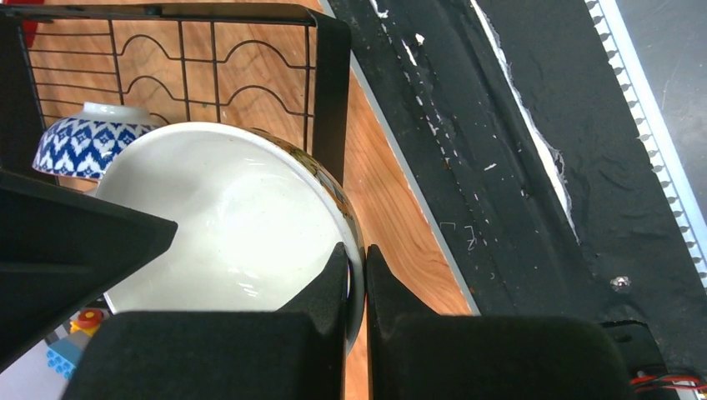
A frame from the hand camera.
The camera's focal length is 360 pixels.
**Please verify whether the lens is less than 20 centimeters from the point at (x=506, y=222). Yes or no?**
No

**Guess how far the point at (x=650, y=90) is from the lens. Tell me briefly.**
21.1 centimeters or so.

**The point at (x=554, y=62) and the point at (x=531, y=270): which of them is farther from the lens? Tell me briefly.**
The point at (x=531, y=270).

